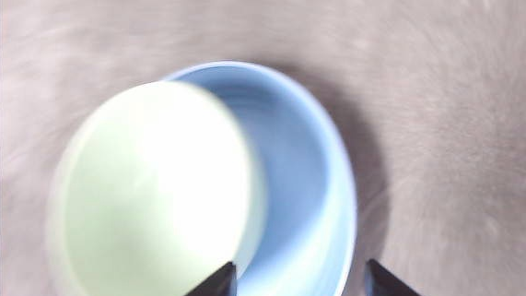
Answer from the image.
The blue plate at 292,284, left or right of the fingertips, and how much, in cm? left: 0.4
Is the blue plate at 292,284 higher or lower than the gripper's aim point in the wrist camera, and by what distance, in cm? down: 7.1
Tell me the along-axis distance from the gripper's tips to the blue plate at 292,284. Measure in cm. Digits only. 9.2
